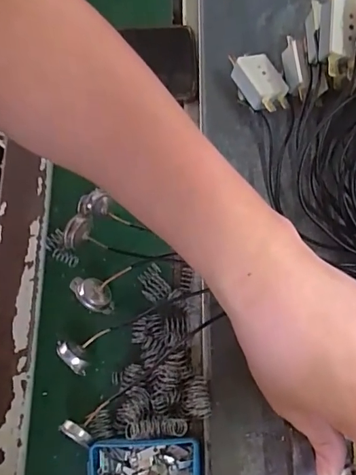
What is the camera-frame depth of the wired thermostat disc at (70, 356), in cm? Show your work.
Edges: (58, 341), (86, 369)
Actual span across the view ≈ 2.9 cm
Span in the image = √((86 − 58)² + (369 − 341)²) = 40 px
Focal length ≈ 440 px
Depth = focal length × actual span / span in the image = 440 × 2.9 / 40 = 31.9 cm
